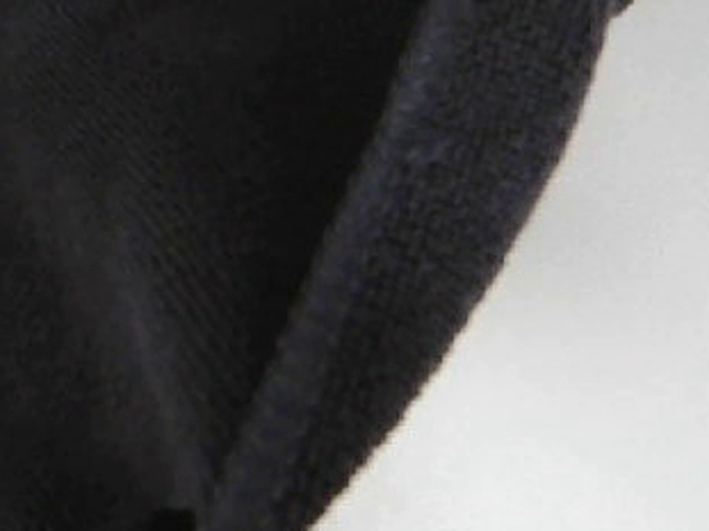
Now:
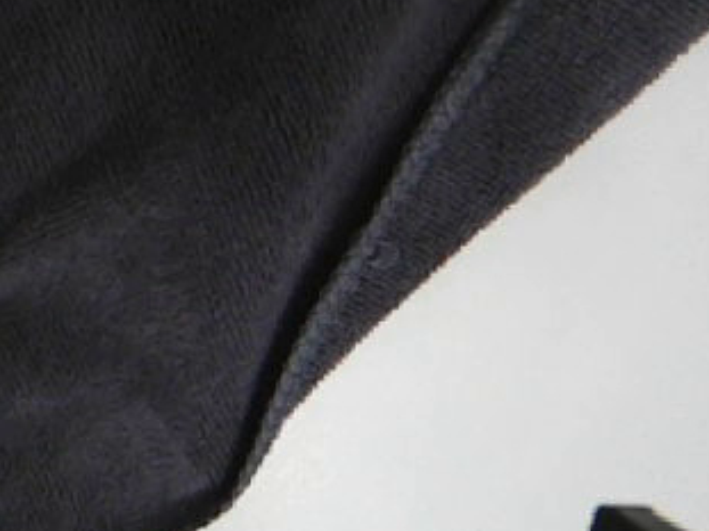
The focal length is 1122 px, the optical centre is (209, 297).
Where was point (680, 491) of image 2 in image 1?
out of view
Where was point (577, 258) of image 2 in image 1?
out of view
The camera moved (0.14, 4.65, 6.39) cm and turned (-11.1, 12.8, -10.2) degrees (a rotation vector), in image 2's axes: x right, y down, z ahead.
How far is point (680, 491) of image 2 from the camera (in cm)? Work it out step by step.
Same point in image 1: out of view, so can't triangulate
Estimated depth ≈ 24.3 cm
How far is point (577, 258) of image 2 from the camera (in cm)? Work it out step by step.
Same point in image 1: out of view, so can't triangulate
Estimated depth ≈ 21.5 cm
